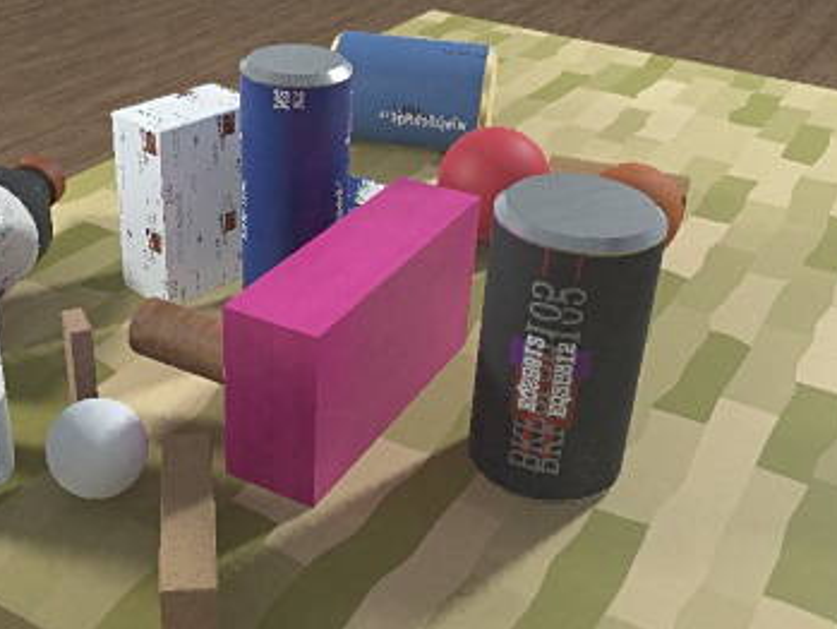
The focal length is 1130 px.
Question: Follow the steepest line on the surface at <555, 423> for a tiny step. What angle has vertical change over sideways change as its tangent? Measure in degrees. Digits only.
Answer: 90

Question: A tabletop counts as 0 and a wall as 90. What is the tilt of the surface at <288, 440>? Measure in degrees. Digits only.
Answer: 90

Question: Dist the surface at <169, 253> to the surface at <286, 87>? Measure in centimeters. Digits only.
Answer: 11.5

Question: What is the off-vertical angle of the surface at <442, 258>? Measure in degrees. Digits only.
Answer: 0

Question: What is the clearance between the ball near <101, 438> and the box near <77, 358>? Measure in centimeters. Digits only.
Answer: 1.7

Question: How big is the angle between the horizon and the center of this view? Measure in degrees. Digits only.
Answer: 30

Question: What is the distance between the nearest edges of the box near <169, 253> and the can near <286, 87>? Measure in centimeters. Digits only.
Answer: 1.6

